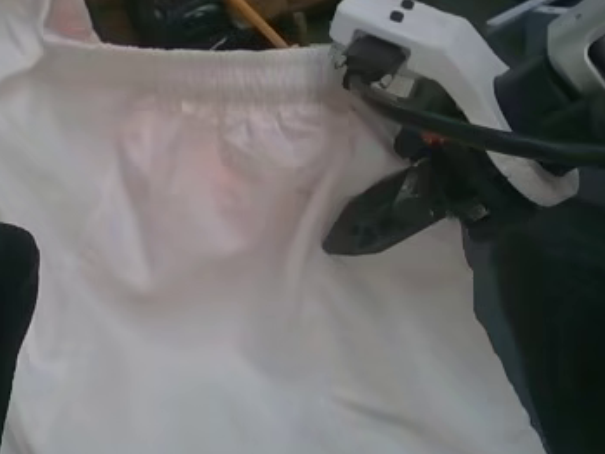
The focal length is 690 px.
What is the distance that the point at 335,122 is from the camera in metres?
0.306

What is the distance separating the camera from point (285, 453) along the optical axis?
0.350m

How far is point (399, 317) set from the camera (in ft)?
1.152

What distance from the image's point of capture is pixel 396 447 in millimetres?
354

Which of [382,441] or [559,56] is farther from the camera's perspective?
[382,441]

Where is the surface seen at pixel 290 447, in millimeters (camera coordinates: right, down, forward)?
(-7, 111, 351)

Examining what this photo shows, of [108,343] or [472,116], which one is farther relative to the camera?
[108,343]

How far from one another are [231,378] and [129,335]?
5.7 centimetres

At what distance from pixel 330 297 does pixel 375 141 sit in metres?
0.088

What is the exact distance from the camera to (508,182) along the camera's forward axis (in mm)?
273

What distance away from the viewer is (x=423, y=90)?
269mm

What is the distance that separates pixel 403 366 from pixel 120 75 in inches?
7.86

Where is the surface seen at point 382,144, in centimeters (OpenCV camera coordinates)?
(3.4, -3.6, 30.5)

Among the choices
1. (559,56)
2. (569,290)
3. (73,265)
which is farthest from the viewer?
(73,265)

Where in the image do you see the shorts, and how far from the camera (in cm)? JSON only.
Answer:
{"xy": [227, 350], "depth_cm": 35.6}

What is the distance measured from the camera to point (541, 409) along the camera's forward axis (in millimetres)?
96

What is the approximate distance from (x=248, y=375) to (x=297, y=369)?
0.082ft

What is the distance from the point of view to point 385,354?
0.354 meters
